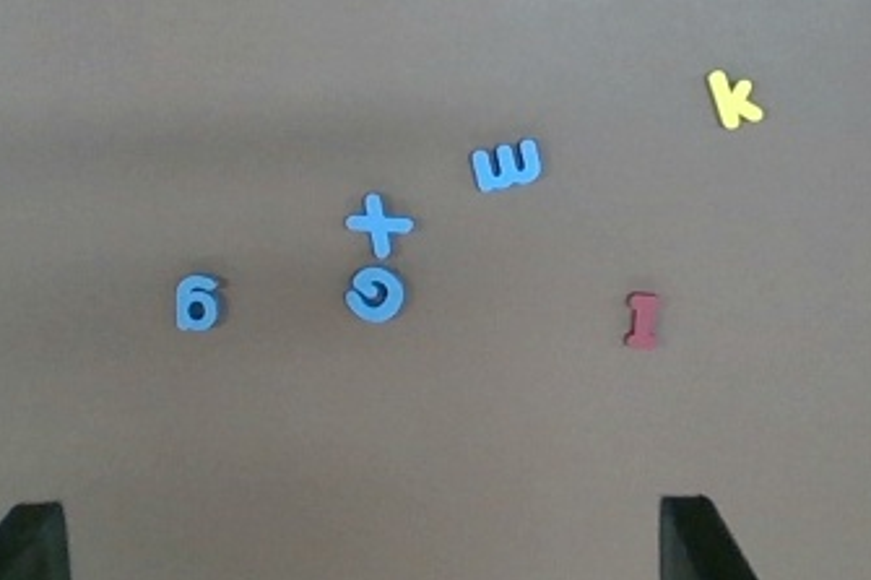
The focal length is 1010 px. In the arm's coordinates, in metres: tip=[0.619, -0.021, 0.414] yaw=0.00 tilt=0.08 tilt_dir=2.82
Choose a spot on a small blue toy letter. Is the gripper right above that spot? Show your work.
Small blue toy letter: pixel (510, 170)
Where the gripper would land: (461, 185)
Offset right in the image ≈ 0.027 m
Offset up in the image ≈ 0.009 m
Image right, in the arm's axes = (cos(yaw), sin(yaw)) = (cos(0.00), sin(0.00)) = (1.000, 0.000)
Image up, in the arm's axes = (-sin(yaw), cos(yaw)) = (0.000, 1.000)
Move = offset right * image right + offset up * image up = 0.027 * (1.000, 0.000) + 0.009 * (0.000, 1.000) = (0.027, 0.009) m
New position = tip + move = (0.619, -0.021) + (0.027, 0.009) = (0.646, -0.012) m
Distance to move = sqrt(0.027^2 + 0.009^2) = 0.028 m
Lined up (within 0.02 m)? 0.028 >= 0.02, so no
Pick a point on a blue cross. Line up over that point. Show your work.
Blue cross: pixel (370, 222)
Where the gripper would land: (461, 185)
Offset right in the image ≈ -0.053 m
Offset up in the image ≈ -0.020 m
Image right, in the arm's axes = (cos(yaw), sin(yaw)) = (cos(0.00), sin(0.00)) = (1.000, 0.000)
Image up, in the arm's axes = (-sin(yaw), cos(yaw)) = (0.000, 1.000)
Move = offset right * image right + offset up * image up = -0.053 * (1.000, 0.000) + (-0.020) * (0.000, 1.000) = (-0.053, -0.020) m
New position = tip + move = (0.619, -0.021) + (-0.053, -0.020) = (0.566, -0.041) m
Distance to move = sqrt((-0.053)^2 + (-0.020)^2) = 0.057 m
Lined up already (within 0.02 m)? 0.057 >= 0.02, so no
